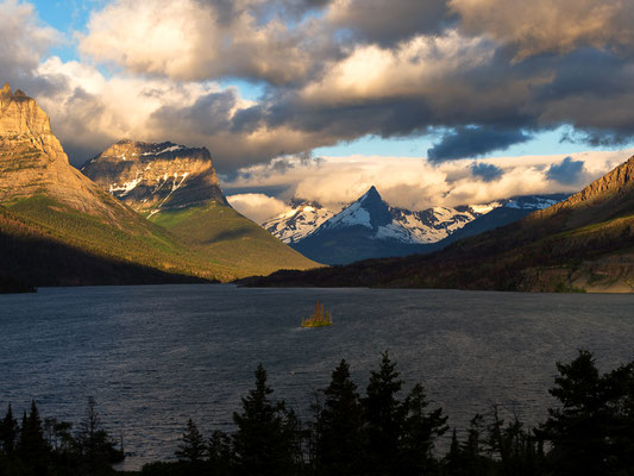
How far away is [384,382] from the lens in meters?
40.9

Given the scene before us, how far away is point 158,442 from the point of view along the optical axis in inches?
2934

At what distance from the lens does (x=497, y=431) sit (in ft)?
206

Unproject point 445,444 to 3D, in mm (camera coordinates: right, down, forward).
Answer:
(13208, 21130, 69207)

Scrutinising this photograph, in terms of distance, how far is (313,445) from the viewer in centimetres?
6846

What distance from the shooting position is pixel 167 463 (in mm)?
65025

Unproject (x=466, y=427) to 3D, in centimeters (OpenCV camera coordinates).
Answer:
(1632, 2059, 7321)

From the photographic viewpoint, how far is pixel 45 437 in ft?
256

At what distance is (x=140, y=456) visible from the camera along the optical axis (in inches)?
2779

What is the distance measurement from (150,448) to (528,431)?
3937 cm

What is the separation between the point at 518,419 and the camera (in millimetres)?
71588

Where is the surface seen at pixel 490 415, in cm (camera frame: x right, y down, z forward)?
(2001, 2044, 7737)

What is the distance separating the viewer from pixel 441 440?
70901mm
